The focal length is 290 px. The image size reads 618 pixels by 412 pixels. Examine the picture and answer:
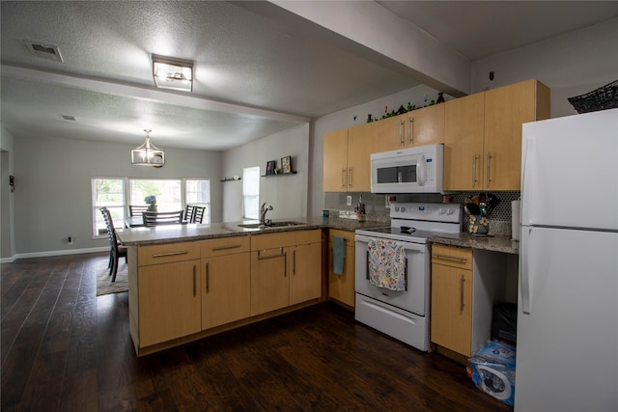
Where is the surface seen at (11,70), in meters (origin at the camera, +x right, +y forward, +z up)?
(-2.71, 2.61, 1.23)

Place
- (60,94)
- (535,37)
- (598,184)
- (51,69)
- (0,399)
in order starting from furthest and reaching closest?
(60,94)
(51,69)
(535,37)
(0,399)
(598,184)

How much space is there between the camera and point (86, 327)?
268 cm

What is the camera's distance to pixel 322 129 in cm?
441

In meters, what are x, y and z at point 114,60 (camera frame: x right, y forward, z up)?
(-1.73, 2.56, 1.30)

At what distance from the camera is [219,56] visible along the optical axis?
2.51 m

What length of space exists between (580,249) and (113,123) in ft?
18.8

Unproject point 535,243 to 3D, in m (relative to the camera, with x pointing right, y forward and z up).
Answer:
(1.22, 1.55, -0.20)

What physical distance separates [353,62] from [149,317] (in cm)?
271

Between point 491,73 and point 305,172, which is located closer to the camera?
point 491,73

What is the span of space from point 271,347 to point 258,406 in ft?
2.12

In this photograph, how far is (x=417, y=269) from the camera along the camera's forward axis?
2256 mm

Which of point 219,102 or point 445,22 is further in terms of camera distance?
point 219,102

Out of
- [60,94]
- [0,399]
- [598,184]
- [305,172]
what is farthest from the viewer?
[305,172]

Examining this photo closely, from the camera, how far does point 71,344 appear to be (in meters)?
2.36

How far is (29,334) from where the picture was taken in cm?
252

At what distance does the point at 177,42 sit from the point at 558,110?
2980 mm

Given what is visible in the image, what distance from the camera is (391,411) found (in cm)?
163

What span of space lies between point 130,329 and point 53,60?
8.09 ft

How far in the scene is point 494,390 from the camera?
1.76 metres

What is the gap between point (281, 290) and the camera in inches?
114

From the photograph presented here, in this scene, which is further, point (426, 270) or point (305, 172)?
point (305, 172)

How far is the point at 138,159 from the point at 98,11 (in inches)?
136
